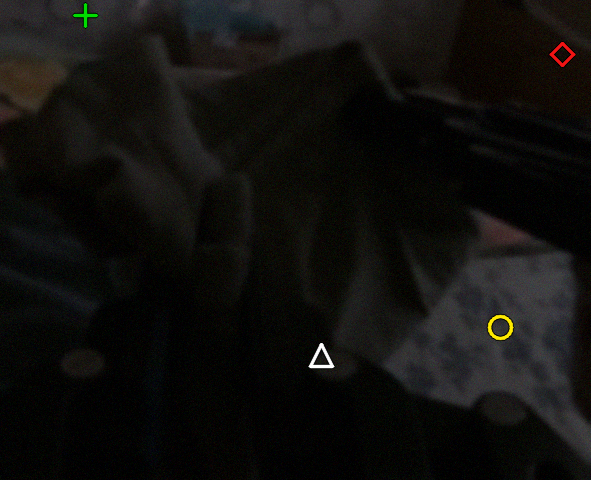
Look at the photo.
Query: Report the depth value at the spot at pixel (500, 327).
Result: 39.9 centimetres
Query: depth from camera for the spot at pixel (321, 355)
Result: 8.6 centimetres
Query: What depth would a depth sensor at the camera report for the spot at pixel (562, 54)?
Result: 166.2 centimetres
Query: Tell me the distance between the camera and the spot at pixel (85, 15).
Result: 166.6 centimetres
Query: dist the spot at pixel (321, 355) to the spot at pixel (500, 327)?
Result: 35.1 centimetres
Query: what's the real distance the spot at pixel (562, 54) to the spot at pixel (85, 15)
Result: 165.3 centimetres
